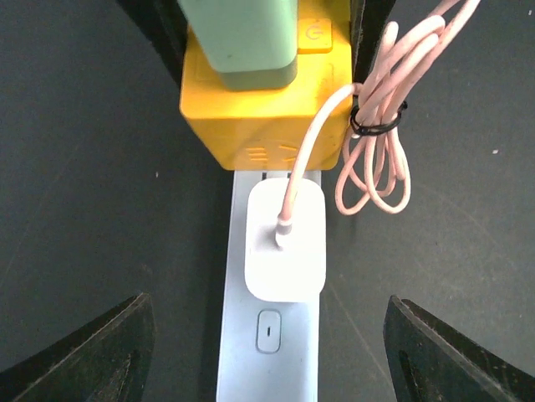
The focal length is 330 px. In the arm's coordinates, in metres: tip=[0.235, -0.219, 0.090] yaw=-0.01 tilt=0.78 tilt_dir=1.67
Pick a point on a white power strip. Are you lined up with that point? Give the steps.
White power strip: pixel (270, 342)
Where the gripper would land if it went straight down: (284, 316)
Offset right in the picture ≈ -0.006 m
Offset up in the picture ≈ -0.011 m
Picture right, in the arm's axes = (cos(yaw), sin(yaw)) = (cos(-0.01), sin(-0.01)) = (1.000, -0.010)
Picture up, in the arm's axes = (-sin(yaw), cos(yaw)) = (0.010, 1.000)
Move = offset right * picture right + offset up * picture up = -0.006 * (1.000, -0.010) + (-0.011) * (0.010, 1.000) = (-0.006, -0.011) m
New position = tip + move = (0.235, -0.219) + (-0.006, -0.011) = (0.229, -0.230) m
Length of the move = sqrt((-0.006)^2 + (-0.011)^2) = 0.013 m
Lined up (within 0.02 m)? 0.013 < 0.02, so yes
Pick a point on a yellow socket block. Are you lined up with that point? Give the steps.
Yellow socket block: pixel (253, 130)
Where the gripper would land if it went straight down: (284, 316)
Offset right in the picture ≈ -0.007 m
Offset up in the picture ≈ 0.064 m
Picture right, in the arm's axes = (cos(yaw), sin(yaw)) = (cos(-0.01), sin(-0.01)) = (1.000, -0.010)
Picture up, in the arm's axes = (-sin(yaw), cos(yaw)) = (0.010, 1.000)
Move = offset right * picture right + offset up * picture up = -0.007 * (1.000, -0.010) + 0.064 * (0.010, 1.000) = (-0.006, 0.064) m
New position = tip + move = (0.235, -0.219) + (-0.006, 0.064) = (0.229, -0.155) m
Length of the move = sqrt((-0.006)^2 + 0.064^2) = 0.064 m
Lined up (within 0.02 m)? 0.064 >= 0.02, so no
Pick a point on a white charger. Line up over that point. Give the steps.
White charger: pixel (287, 274)
Where the gripper would land if it went straight down: (284, 316)
Offset right in the picture ≈ 0.005 m
Offset up in the picture ≈ 0.014 m
Picture right, in the arm's axes = (cos(yaw), sin(yaw)) = (cos(-0.01), sin(-0.01)) = (1.000, -0.010)
Picture up, in the arm's axes = (-sin(yaw), cos(yaw)) = (0.010, 1.000)
Move = offset right * picture right + offset up * picture up = 0.005 * (1.000, -0.010) + 0.014 * (0.010, 1.000) = (0.005, 0.014) m
New position = tip + move = (0.235, -0.219) + (0.005, 0.014) = (0.240, -0.205) m
Length of the move = sqrt(0.005^2 + 0.014^2) = 0.015 m
Lined up before moving (within 0.02 m)? 0.015 < 0.02, so yes
